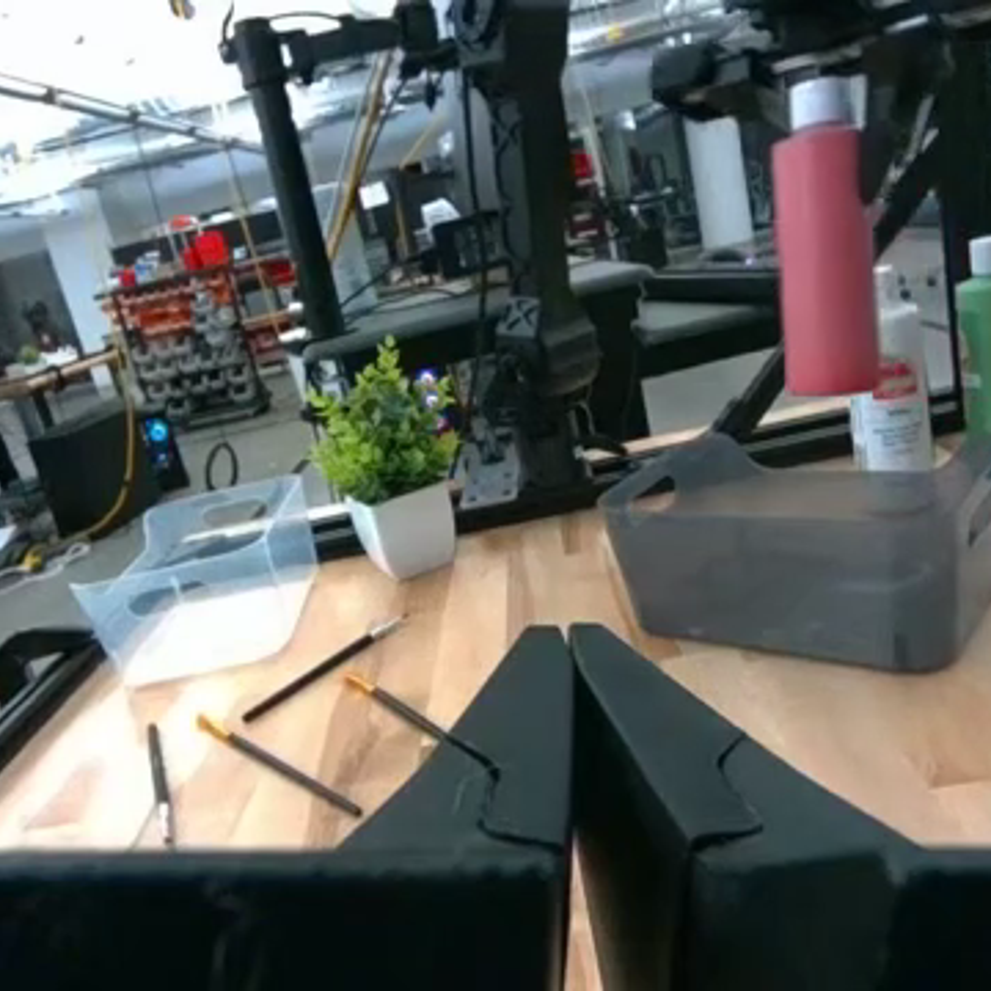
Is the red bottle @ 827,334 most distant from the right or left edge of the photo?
left
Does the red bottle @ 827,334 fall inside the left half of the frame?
no
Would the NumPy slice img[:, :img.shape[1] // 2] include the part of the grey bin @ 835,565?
no
